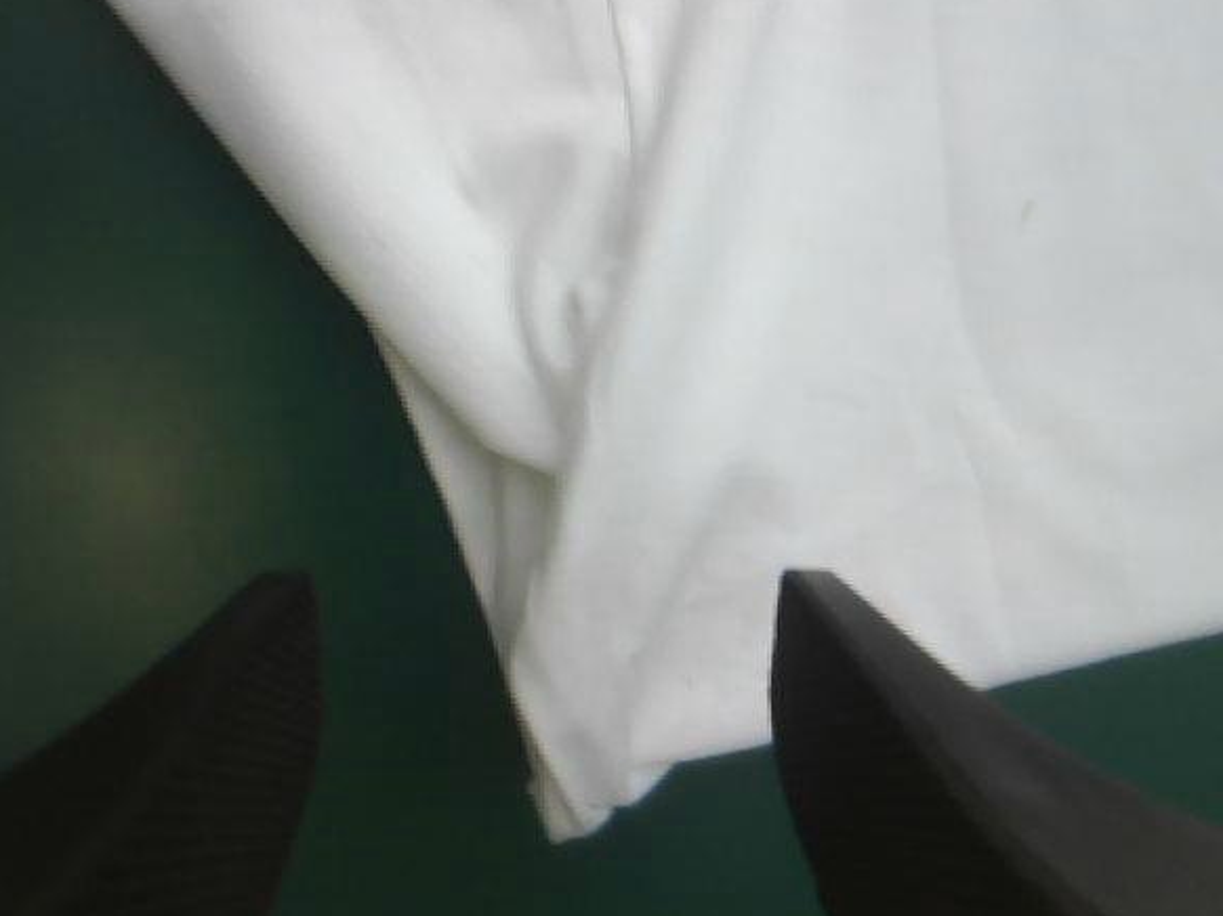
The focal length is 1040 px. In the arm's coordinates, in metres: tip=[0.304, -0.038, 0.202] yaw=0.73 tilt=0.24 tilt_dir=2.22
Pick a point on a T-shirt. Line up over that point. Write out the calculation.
T-shirt: pixel (826, 234)
Spot straight below the gripper: (537, 442)
Error right in the image ≈ 0.068 m
Error up in the image ≈ 0.046 m
Image right, in the arm's axes = (cos(yaw), sin(yaw)) = (cos(0.73), sin(0.73)) = (0.745, 0.667)
Image up, in the arm's axes = (-sin(yaw), cos(yaw)) = (-0.667, 0.745)
Move = error right * image right + error up * image up = 0.068 * (0.745, 0.667) + 0.046 * (-0.667, 0.745) = (0.020, 0.080) m
New position = tip + move = (0.304, -0.038) + (0.020, 0.080) = (0.324, 0.042) m
Length of the move = sqrt(0.020^2 + 0.080^2) = 0.082 m
Already lined up (within 0.02 m)? 0.082 >= 0.02, so no
